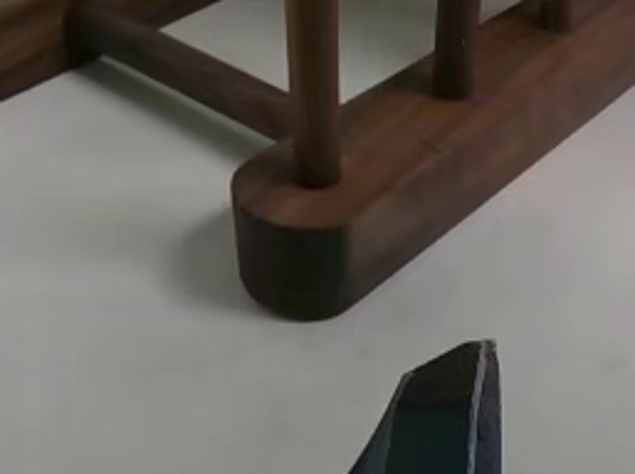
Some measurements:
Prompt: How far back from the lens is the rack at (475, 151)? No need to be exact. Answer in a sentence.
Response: I'd say 179mm.

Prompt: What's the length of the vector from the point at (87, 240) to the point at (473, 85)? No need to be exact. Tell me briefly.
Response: Around 75mm.

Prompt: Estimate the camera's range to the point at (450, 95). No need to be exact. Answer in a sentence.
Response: Its depth is about 183mm.

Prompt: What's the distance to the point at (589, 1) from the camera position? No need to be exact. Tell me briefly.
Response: Estimated at 215mm.

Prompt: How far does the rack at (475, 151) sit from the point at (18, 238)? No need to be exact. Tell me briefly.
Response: 82mm

